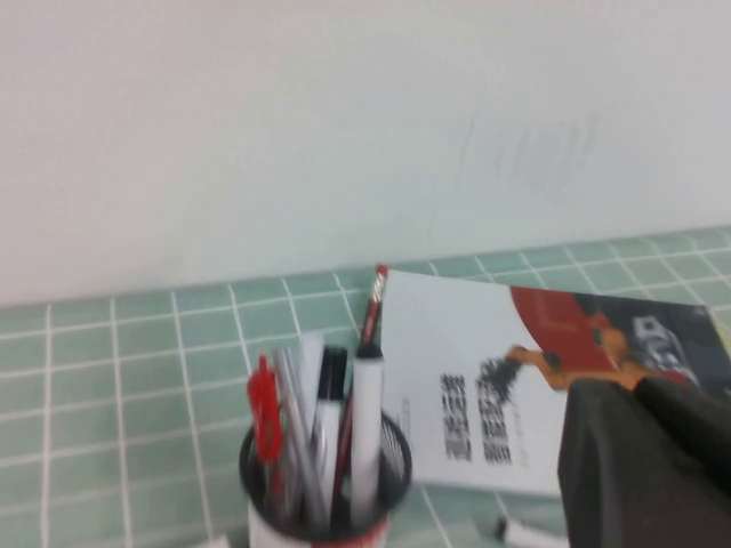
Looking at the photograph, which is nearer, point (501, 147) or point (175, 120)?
point (175, 120)

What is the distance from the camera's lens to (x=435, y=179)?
59.1 centimetres

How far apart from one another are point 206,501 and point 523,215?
379mm

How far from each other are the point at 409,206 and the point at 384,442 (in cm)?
27.0

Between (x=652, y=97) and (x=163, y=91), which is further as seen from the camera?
(x=652, y=97)

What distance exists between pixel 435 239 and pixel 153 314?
26.0 cm

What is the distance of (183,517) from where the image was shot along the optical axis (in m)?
0.449

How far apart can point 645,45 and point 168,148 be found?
1.228 feet

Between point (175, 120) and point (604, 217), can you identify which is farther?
point (604, 217)

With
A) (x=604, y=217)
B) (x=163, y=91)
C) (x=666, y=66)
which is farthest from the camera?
(x=604, y=217)

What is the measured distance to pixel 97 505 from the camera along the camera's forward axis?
0.452 m

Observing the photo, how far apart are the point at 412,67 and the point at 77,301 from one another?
341 millimetres

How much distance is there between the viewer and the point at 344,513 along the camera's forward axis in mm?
361

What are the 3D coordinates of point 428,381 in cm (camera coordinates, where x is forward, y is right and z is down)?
(53.2, 5.4, 7.6)

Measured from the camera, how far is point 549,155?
0.604 m

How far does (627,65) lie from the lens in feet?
1.820

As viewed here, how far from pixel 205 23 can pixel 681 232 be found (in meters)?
0.539

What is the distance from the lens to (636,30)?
53.0 centimetres

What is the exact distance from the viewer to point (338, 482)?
0.365 meters

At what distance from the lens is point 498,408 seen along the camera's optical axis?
0.519 meters

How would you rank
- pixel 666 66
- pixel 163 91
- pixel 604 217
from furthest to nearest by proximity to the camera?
pixel 604 217 → pixel 666 66 → pixel 163 91

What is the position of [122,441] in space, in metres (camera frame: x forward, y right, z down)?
(0.491, -0.166, 0.112)

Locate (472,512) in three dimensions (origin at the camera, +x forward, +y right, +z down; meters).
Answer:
(0.472, 0.077, 0.155)
